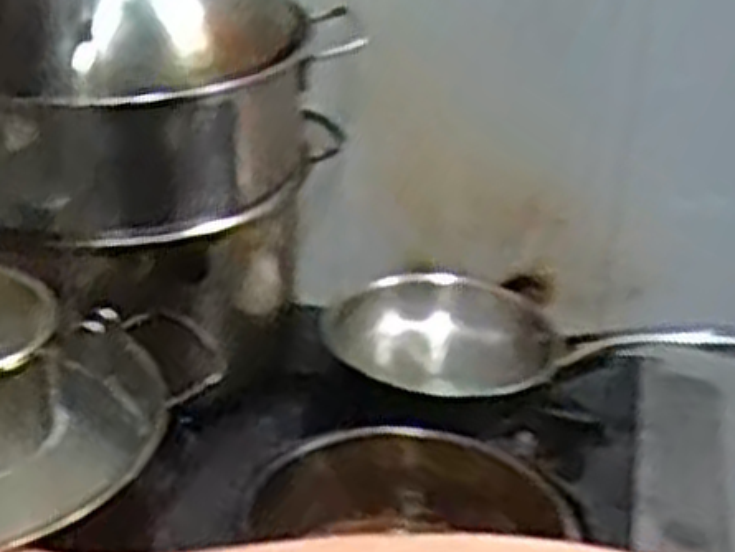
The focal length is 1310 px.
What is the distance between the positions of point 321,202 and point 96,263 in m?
0.388

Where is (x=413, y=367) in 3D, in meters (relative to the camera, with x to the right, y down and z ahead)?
(0.040, 0.079, 1.126)

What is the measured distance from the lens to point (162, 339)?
868 mm

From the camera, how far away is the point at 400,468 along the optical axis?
0.851 meters

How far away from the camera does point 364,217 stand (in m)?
1.222

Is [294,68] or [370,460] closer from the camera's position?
[370,460]

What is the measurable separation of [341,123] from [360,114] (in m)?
0.020

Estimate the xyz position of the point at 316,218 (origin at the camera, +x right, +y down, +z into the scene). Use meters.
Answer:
(-0.048, -0.053, 1.236)

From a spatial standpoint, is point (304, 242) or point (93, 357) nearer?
point (93, 357)

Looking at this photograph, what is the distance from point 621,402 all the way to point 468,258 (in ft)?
0.700

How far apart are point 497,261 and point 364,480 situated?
1.336ft

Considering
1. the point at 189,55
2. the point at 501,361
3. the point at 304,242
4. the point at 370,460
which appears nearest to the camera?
the point at 370,460

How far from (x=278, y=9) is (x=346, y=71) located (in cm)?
13.7

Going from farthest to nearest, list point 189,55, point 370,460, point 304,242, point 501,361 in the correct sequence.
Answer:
1. point 304,242
2. point 501,361
3. point 189,55
4. point 370,460

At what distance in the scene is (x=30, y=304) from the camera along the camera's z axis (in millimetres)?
865

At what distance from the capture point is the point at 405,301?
1130mm

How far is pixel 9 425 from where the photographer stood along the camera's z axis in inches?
33.04

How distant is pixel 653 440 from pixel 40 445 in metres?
0.516

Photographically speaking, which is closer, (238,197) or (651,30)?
(238,197)

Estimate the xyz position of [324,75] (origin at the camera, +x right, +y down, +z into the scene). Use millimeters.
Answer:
(-36, -169, 1117)

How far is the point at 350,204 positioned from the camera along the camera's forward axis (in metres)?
1.214

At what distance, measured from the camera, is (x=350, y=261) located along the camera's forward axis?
1.255 meters

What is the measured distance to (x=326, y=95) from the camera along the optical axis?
114.4cm
